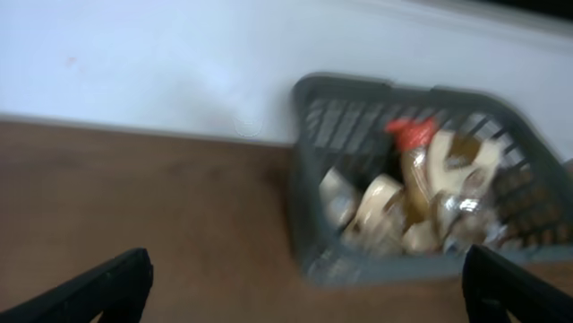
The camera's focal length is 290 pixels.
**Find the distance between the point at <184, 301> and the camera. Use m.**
around 0.48 m

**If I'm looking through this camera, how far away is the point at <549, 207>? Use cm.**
around 45 cm

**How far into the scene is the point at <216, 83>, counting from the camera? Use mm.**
around 562 mm

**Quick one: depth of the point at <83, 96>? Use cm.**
around 57 cm

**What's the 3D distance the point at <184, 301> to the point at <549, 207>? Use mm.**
around 603 mm

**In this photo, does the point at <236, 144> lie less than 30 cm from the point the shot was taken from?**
no

